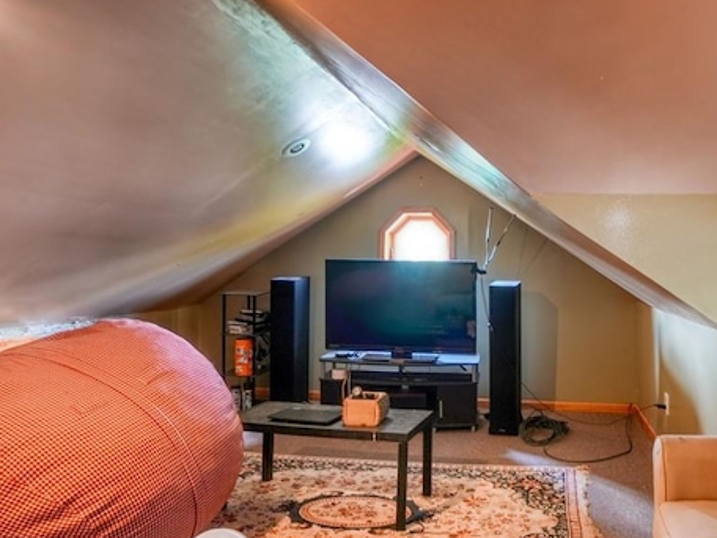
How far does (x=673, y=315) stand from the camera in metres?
3.89

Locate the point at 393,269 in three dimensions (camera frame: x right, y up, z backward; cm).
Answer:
(28, -1, -510)

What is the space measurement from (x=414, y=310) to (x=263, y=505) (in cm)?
218

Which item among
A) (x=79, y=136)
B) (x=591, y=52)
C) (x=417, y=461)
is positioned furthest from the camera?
(x=417, y=461)

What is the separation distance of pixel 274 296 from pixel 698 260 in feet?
11.6

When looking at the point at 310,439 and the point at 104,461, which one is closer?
the point at 104,461

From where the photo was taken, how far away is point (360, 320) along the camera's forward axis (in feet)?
17.0

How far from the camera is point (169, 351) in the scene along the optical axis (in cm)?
258

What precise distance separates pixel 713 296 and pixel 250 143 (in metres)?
2.17

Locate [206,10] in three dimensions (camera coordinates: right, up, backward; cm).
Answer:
(-50, 85, -216)

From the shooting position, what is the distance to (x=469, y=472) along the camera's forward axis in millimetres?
3818

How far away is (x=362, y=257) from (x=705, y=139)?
405 cm

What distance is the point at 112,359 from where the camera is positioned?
2340mm

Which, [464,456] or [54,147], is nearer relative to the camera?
[54,147]

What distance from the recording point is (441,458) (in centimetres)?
413

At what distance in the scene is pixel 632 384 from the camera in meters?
5.42

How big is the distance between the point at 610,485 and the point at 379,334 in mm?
2079

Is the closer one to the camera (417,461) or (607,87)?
(607,87)

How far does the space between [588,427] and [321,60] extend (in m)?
3.57

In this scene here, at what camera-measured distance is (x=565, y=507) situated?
324cm

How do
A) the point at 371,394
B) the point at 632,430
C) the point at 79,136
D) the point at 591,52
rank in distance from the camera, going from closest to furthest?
the point at 591,52, the point at 79,136, the point at 371,394, the point at 632,430

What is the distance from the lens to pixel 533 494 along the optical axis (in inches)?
135

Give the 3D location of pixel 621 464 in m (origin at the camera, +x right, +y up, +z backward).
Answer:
(1.60, -1.19, -3.97)
